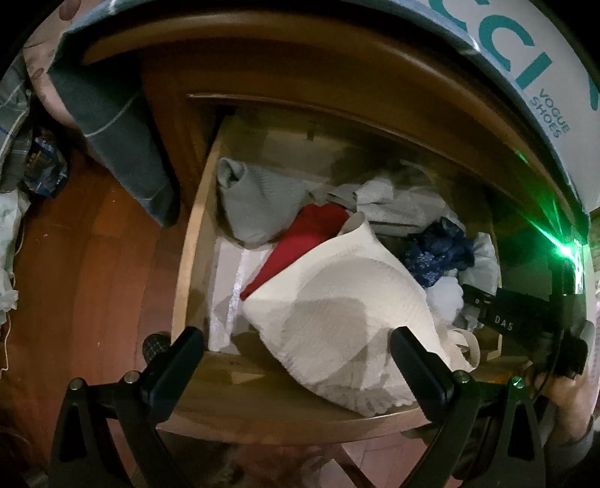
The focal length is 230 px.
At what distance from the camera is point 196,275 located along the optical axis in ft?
0.56

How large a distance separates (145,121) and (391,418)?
10.67 inches

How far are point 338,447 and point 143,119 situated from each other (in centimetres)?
68.7

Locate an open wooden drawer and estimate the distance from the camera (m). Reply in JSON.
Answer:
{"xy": [195, 240], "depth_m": 0.161}

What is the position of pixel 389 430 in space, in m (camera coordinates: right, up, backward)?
(0.056, -0.104, -0.102)

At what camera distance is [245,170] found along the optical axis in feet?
0.60

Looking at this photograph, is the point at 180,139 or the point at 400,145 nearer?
the point at 180,139

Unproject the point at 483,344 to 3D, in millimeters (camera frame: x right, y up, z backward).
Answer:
(254, -117, -220)

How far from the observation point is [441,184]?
317 mm

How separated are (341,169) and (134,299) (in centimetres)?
49.7

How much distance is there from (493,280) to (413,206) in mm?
128

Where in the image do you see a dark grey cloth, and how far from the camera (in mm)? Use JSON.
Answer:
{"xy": [120, 134], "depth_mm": 115}

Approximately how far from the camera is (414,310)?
0.412ft

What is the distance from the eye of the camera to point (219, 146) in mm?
184

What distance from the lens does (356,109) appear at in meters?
0.12

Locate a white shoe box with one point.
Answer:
(525, 63)

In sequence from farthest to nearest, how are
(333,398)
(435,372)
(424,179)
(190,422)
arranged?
(424,179), (333,398), (190,422), (435,372)

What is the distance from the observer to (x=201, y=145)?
0.18 meters

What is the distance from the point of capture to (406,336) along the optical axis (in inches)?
3.68

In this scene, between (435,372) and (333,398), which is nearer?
(435,372)
